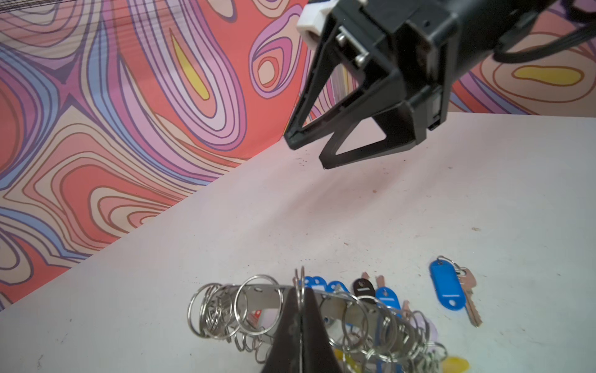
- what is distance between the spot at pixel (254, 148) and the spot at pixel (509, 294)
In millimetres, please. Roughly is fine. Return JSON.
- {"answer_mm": 606}
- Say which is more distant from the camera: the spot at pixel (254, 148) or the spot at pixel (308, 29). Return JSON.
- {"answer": "spot at pixel (254, 148)"}
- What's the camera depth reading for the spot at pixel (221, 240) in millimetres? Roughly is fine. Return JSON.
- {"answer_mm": 362}
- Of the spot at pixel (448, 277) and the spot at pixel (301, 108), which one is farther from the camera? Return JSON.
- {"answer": "spot at pixel (448, 277)"}
